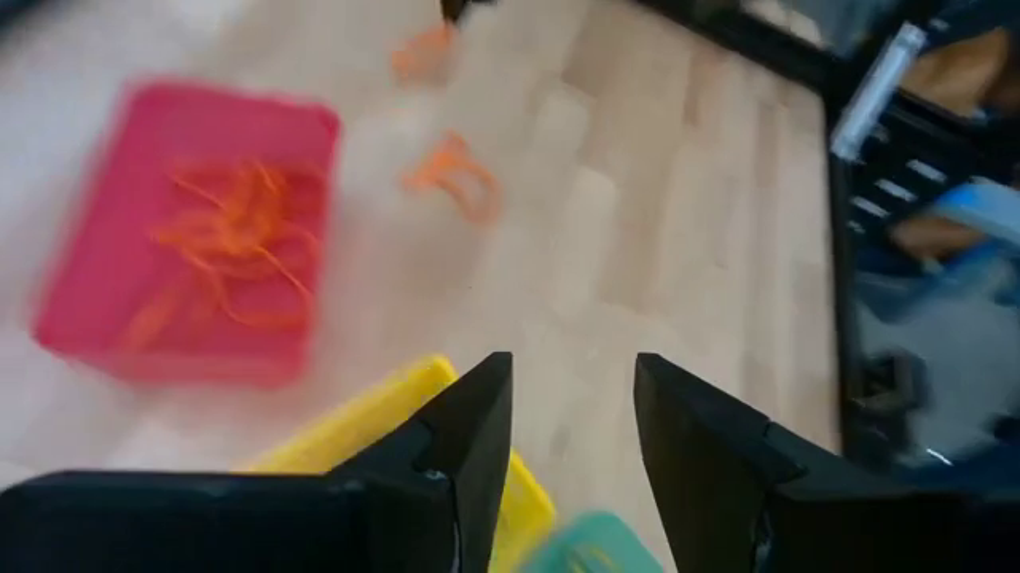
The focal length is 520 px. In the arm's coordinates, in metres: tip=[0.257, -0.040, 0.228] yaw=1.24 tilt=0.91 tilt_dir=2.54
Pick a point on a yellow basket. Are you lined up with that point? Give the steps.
Yellow basket: pixel (370, 416)
Going straight down, the gripper lands at: (404, 513)
Gap right in the picture ≈ -0.029 m
Gap up in the picture ≈ 0.044 m
Picture right, in the arm's axes = (cos(yaw), sin(yaw)) = (cos(1.24), sin(1.24)) = (0.325, 0.946)
Picture up, in the arm's axes = (-sin(yaw), cos(yaw)) = (-0.946, 0.325)
Move = gap right × picture right + gap up × picture up = -0.029 × (0.325, 0.946) + 0.044 × (-0.946, 0.325) = (-0.051, -0.013) m
Target = tip + move = (0.257, -0.040) + (-0.051, -0.013) = (0.206, -0.053) m
Distance to move = √((-0.051)² + (-0.013)²) = 0.053 m
Lined up (within 0.02 m)? 0.053 ≥ 0.02, so no
